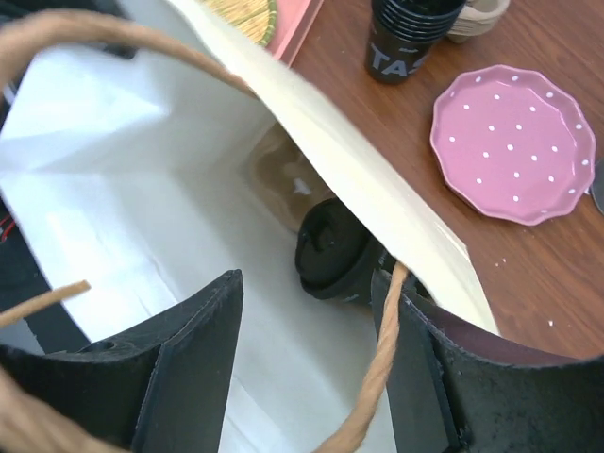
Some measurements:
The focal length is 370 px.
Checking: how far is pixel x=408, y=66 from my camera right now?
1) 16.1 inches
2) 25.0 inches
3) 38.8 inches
1
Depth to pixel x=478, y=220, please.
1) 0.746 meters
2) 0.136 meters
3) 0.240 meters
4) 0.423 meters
4
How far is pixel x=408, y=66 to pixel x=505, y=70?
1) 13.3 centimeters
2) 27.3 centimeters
1
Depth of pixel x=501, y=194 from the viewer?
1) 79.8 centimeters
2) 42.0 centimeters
2
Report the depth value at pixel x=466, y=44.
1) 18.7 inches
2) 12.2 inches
1
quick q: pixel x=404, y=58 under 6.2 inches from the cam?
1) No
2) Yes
1
